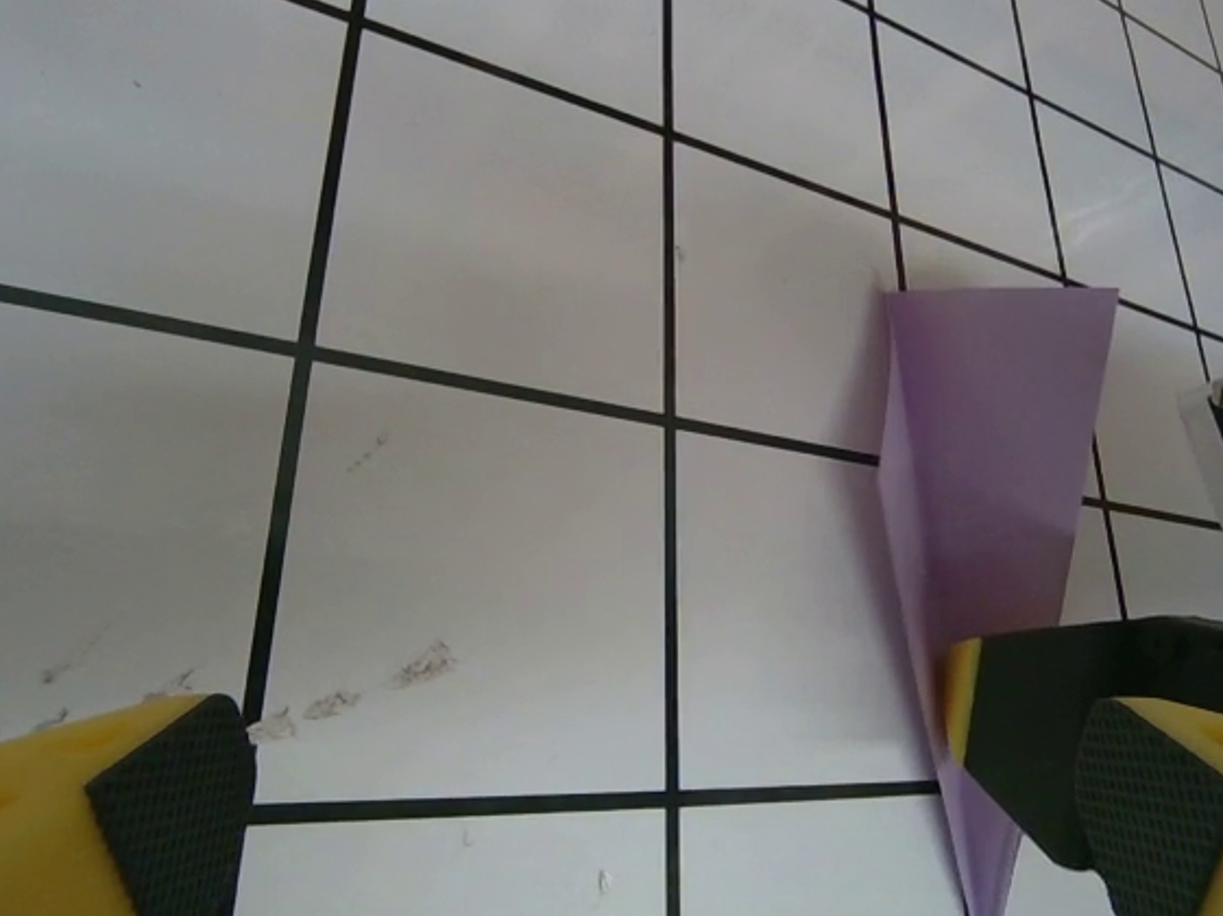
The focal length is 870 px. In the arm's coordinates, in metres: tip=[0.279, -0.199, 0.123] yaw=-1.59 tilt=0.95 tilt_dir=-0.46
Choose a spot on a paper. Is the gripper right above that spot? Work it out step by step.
Paper: pixel (997, 369)
Where the gripper would land: (387, 745)
Gap right in the image ≈ 0.180 m
Gap up in the image ≈ 0.119 m
Image right, in the arm's axes = (cos(yaw), sin(yaw)) = (cos(-1.59), sin(-1.59)) = (-0.019, -1.000)
Image up, in the arm's axes = (-sin(yaw), cos(yaw)) = (1.000, -0.019)
Move = gap right * image right + gap up * image up = 0.180 * (-0.019, -1.000) + 0.119 * (1.000, -0.019) = (0.116, -0.182) m
Target = tip + move = (0.279, -0.199) + (0.116, -0.182) = (0.395, -0.381) m
Distance to move = sqrt(0.116^2 + (-0.182)^2) = 0.216 m
Lined up (within 0.02 m)? 0.216 >= 0.02, so no
